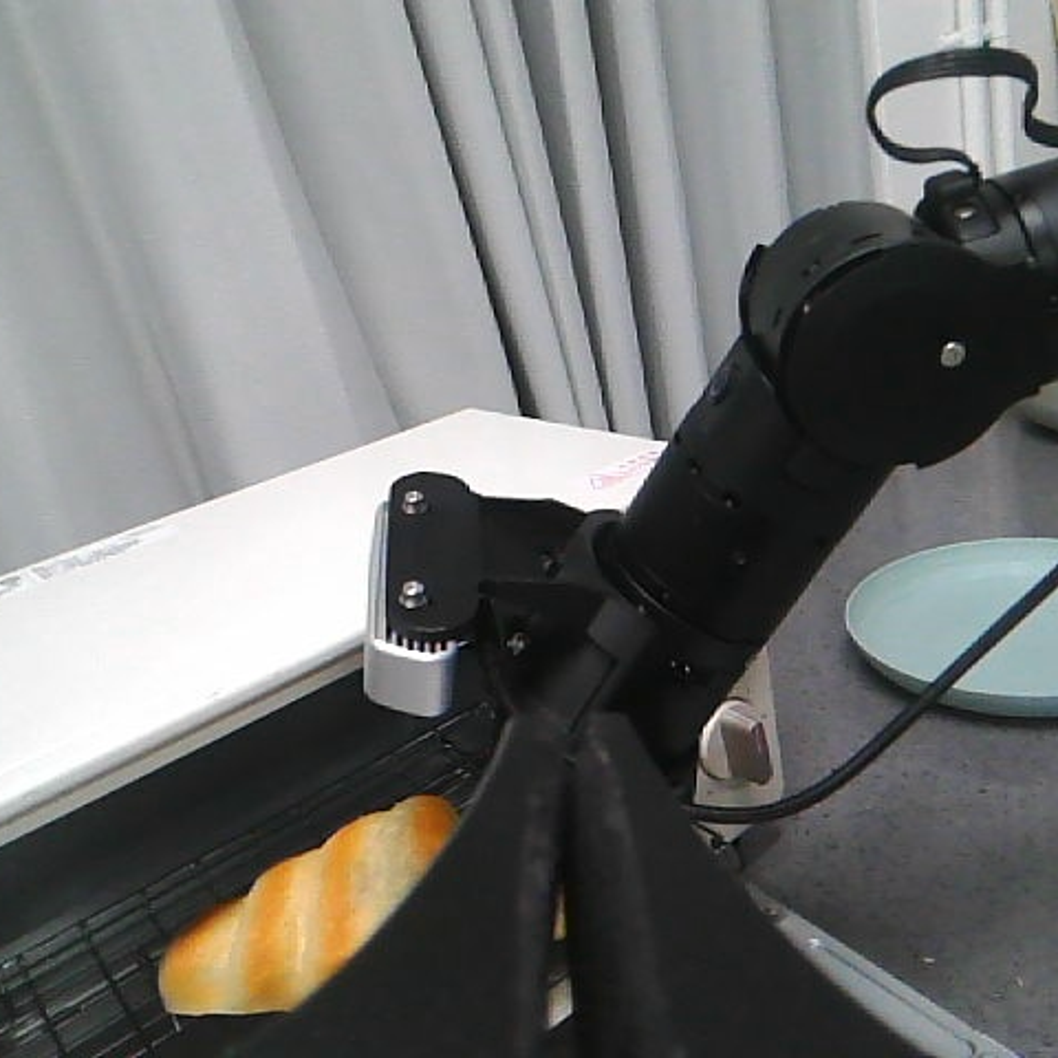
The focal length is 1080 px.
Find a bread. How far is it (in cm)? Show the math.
Pixel: (305, 913)
Edges: (179, 1013), (456, 810)
Apparent size = √((456 − 179)² + (1013 − 810)²) = 343 px
True size ≈ 11.8 cm
Depth = focal length × true size / apparent size = 1080 × 11.8 / 343 = 37.2 cm
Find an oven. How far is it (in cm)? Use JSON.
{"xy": [150, 620], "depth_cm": 39.1}
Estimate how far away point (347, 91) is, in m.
0.674
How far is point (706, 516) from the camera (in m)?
0.291
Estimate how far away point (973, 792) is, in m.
0.518
